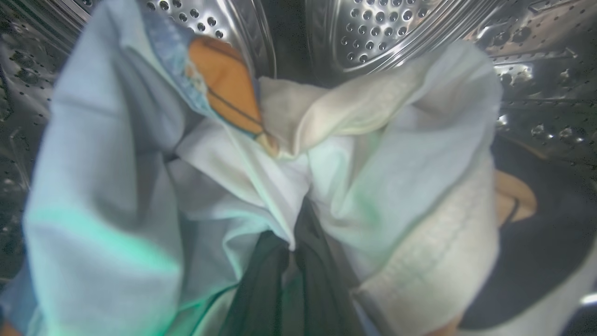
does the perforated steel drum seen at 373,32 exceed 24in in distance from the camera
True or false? False.
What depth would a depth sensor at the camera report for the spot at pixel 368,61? It's roughly 11.2in from the lens.
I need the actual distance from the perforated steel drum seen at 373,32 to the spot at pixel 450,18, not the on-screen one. I'd say 3.1in.
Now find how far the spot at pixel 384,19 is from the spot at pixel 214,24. roughly 7.4in
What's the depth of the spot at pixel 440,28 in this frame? Approximately 9.3in.
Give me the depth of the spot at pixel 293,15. That's 9.5in.
